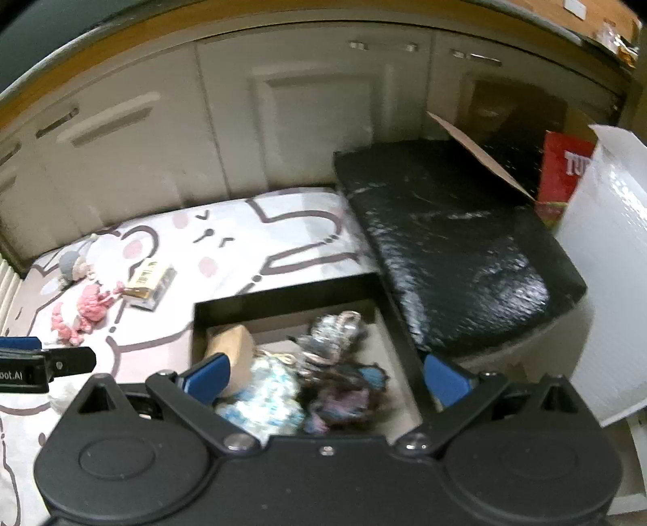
Checking: how far is the tan block at (237, 350) from my camera right now (cm)? -> 26.5 centimeters
Let me know the depth of the black-rimmed storage box at (283, 295). Report lengths in cm. -> 30.9 centimeters
Would you say the red carton at (564, 174) lies more than 57 centimeters from where the camera is? -> no
Estimate depth: the black padded block at (457, 247). Report lengths in cm. -> 31.0 centimeters
